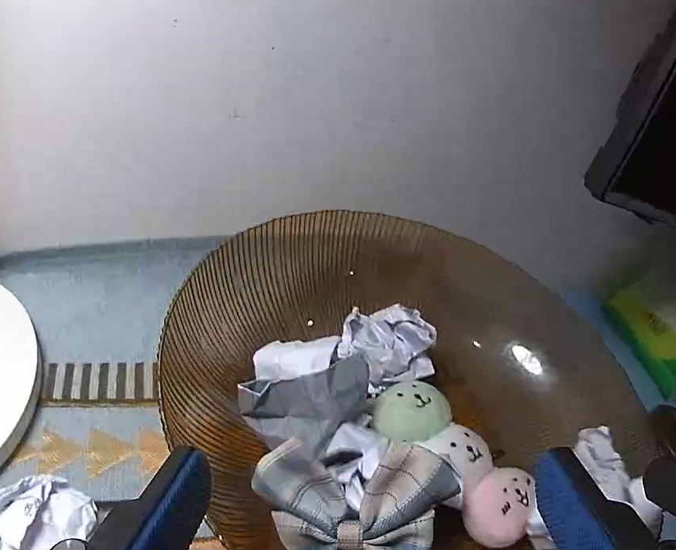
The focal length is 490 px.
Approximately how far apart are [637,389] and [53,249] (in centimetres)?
49.3

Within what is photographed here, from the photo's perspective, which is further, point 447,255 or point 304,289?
point 447,255

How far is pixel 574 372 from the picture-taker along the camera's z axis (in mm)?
284

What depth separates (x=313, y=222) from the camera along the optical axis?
0.953ft

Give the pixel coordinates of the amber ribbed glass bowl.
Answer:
[294, 266]

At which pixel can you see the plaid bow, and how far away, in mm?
(354, 519), 170 mm

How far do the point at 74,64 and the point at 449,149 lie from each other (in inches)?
9.54

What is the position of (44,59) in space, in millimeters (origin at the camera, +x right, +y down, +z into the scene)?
(-158, -119, 210)

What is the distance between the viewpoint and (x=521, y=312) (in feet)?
1.024

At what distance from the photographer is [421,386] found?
0.878 ft

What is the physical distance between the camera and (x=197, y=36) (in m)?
0.233

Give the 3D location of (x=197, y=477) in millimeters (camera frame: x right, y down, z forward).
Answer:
(-34, 47, 104)

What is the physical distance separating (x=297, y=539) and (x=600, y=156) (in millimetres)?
243

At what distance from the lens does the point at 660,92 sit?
198 mm

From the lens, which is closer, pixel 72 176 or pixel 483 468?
pixel 483 468

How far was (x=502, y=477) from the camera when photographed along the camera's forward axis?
0.219m

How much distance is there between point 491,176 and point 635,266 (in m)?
0.249

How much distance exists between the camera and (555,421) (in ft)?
0.903
